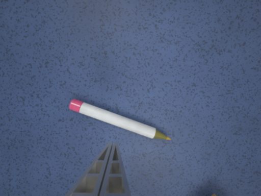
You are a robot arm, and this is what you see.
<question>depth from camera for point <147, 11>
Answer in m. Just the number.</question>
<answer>0.175</answer>
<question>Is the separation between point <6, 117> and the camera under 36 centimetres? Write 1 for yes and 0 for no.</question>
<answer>1</answer>
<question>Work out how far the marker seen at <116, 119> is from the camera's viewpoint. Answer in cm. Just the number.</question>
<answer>17.6</answer>
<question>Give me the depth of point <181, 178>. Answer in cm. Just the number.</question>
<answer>20.3</answer>
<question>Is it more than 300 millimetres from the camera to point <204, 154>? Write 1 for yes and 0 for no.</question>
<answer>0</answer>
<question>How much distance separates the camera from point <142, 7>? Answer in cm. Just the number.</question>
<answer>17.4</answer>
